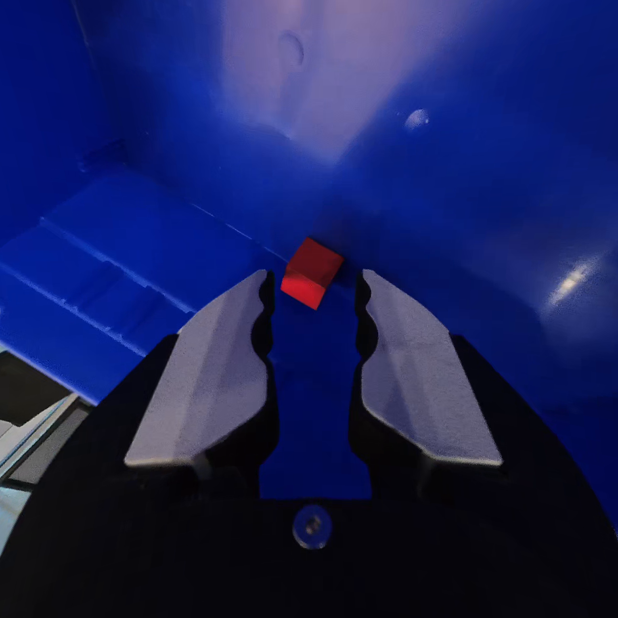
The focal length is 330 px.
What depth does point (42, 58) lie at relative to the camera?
0.120 m

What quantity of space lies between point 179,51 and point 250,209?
6.3cm

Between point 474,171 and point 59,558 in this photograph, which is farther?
point 474,171

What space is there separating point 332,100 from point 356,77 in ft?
0.034

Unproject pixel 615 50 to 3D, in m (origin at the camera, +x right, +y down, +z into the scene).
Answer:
(0.063, -0.053, 0.063)

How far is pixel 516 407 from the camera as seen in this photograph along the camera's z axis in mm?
71

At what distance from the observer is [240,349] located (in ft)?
0.286

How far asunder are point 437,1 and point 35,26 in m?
0.134

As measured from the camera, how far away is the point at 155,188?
0.175m

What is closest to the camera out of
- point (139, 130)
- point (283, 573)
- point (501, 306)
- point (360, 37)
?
point (283, 573)

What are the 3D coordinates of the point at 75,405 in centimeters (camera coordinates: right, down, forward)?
(-84.1, 34.9, 120.9)

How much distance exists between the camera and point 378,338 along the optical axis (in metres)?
0.091

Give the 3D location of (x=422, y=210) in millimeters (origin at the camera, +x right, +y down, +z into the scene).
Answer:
(40, -35, 112)

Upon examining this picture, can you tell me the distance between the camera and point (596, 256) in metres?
0.095

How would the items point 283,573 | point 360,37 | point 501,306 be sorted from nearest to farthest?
point 283,573, point 360,37, point 501,306

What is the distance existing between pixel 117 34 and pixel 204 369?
0.129 metres

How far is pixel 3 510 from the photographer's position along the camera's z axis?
148.70 inches

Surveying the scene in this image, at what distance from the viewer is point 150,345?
14.6 cm

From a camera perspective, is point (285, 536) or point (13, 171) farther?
point (13, 171)

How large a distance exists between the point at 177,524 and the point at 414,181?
4.23 inches

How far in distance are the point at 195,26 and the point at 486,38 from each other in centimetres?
8.7

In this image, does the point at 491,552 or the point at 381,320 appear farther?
the point at 381,320

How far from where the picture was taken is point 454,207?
10.5cm
